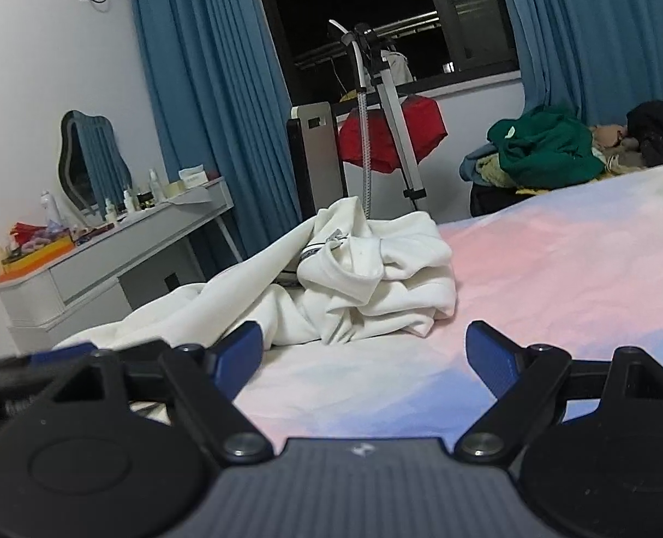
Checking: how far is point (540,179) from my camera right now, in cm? Close to 118.0 centimeters.
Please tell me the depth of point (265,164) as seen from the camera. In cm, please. That's 200.5 centimeters.
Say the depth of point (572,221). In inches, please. I'd estimate 20.3 inches.
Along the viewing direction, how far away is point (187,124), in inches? Somewhere near 80.5 inches.
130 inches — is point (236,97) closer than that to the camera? Yes
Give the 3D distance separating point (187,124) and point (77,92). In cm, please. Best guess: 66.7 centimeters.
